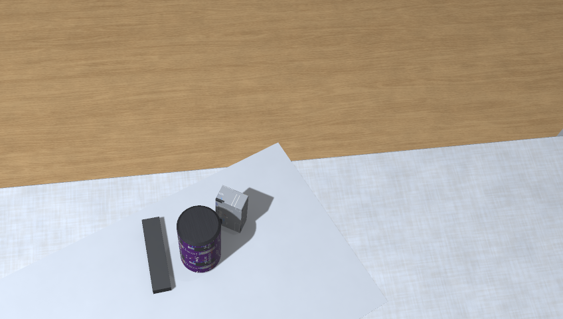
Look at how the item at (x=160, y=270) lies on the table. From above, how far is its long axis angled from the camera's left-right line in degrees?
77°

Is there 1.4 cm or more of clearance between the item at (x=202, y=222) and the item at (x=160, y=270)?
Yep

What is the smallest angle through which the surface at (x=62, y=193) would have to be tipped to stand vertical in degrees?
90°

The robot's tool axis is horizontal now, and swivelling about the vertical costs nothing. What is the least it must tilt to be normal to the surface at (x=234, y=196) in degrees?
90°

